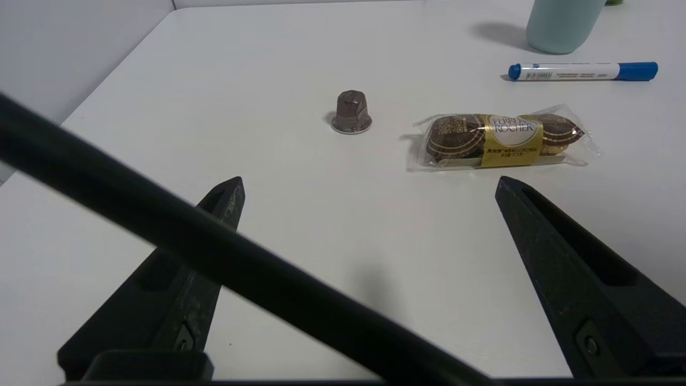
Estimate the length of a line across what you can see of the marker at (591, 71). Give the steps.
Real size: about 14.4 cm
Edge pixels: (508, 72), (657, 71)
Size in pixels = sqrt((657 - 508)^2 + (72 - 71)^2) = 149 px
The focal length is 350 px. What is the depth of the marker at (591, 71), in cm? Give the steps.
Distance = focal length * real size / size in pixels = 350 * 14.4 / 149 = 33.8 cm
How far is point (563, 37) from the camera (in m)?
0.380
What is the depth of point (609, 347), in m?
0.070
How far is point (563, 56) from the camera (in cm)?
39.2
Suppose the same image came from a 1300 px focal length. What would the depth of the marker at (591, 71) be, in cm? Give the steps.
Distance = focal length * real size / size in pixels = 1300 * 14.4 / 149 = 125.6 cm
